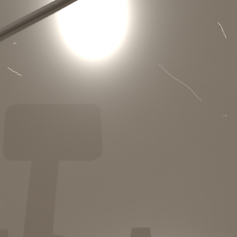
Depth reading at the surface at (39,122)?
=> 7 inches
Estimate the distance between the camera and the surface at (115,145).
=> 7 inches
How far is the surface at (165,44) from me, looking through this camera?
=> 8 inches
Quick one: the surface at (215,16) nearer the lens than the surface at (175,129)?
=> nope
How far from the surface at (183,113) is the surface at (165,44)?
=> 2 inches
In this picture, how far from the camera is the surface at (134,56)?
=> 8 inches
